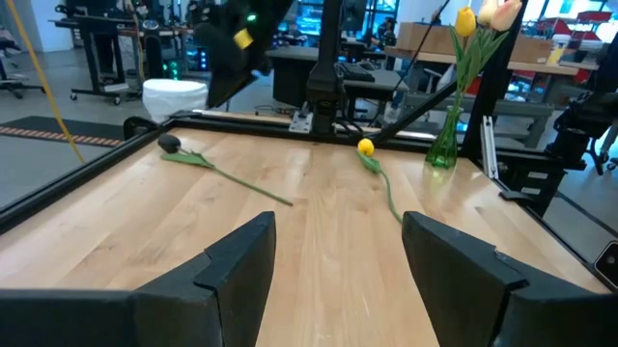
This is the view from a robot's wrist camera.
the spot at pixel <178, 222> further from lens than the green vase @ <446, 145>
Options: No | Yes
No
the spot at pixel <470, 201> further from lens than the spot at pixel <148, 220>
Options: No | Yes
Yes
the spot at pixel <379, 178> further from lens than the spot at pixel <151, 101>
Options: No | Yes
No
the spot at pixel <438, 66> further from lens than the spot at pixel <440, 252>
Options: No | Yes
Yes
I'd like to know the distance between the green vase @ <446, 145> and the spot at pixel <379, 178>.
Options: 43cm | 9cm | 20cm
20cm
